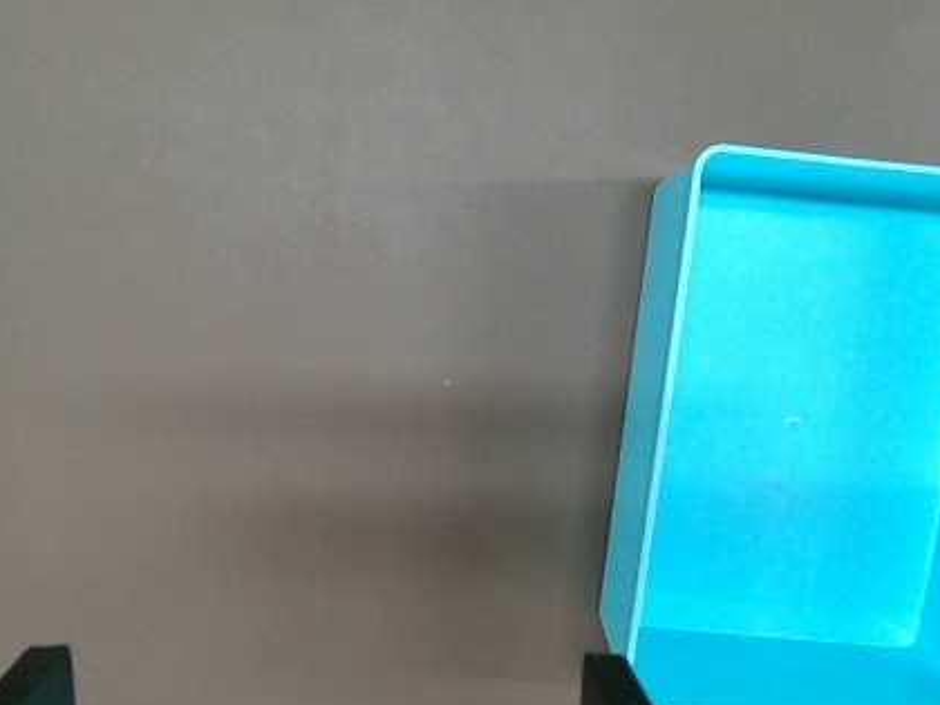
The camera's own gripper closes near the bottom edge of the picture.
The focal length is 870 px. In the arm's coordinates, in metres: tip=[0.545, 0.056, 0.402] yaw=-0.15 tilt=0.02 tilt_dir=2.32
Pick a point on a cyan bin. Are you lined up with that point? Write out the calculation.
Cyan bin: pixel (650, 424)
Going straight down, the gripper lands at: (380, 386)
Gap right in the image ≈ 0.156 m
Gap up in the image ≈ -0.014 m
Image right, in the arm's axes = (cos(yaw), sin(yaw)) = (cos(-0.15), sin(-0.15)) = (0.989, -0.149)
Image up, in the arm's axes = (-sin(yaw), cos(yaw)) = (0.149, 0.989)
Move = gap right × image right + gap up × image up = 0.156 × (0.989, -0.149) + (-0.014) × (0.149, 0.989) = (0.152, -0.037) m
Target = tip + move = (0.545, 0.056) + (0.152, -0.037) = (0.697, 0.019) m
Distance to move = √(0.152² + (-0.037)²) = 0.156 m
Lined up (within 0.02 m)? 0.156 ≥ 0.02, so no
